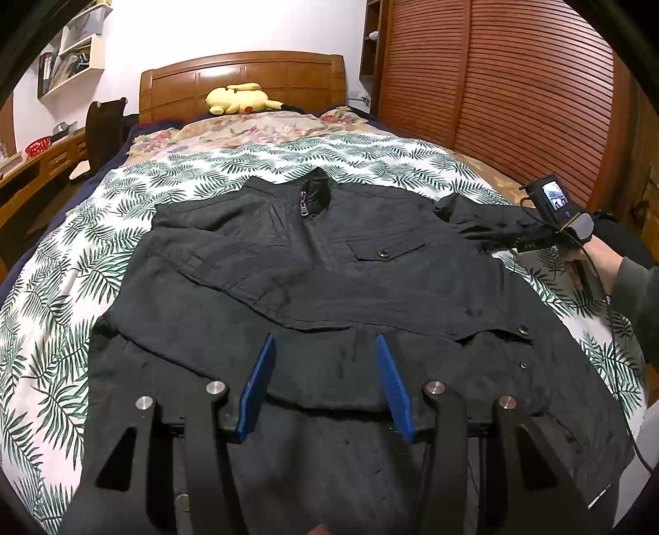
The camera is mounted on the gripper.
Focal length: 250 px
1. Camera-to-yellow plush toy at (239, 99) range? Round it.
116 cm
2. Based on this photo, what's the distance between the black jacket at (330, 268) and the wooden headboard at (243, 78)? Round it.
166 cm
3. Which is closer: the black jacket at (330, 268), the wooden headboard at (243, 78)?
the black jacket
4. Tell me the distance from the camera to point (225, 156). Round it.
70 cm
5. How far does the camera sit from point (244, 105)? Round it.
118 cm
